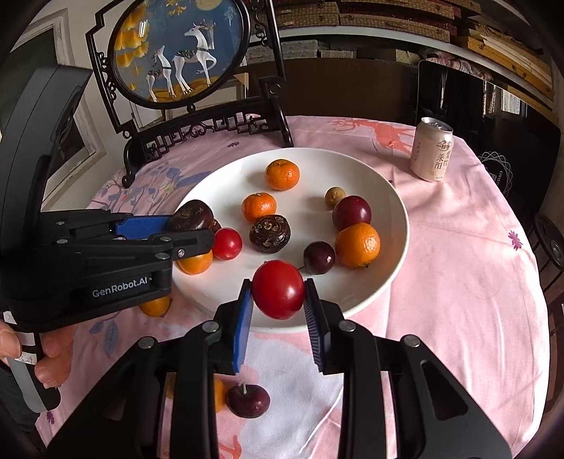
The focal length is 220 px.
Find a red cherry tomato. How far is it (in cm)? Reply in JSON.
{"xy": [278, 290], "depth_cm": 10.4}
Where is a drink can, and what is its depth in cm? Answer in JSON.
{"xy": [431, 150], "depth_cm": 23.7}
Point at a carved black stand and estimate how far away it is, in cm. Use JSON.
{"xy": [197, 130], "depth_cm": 41.5}
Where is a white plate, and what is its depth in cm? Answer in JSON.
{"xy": [395, 197], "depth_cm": 20.8}
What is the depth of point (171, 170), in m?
0.385
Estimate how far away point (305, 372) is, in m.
0.137
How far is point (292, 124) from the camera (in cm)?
47.0
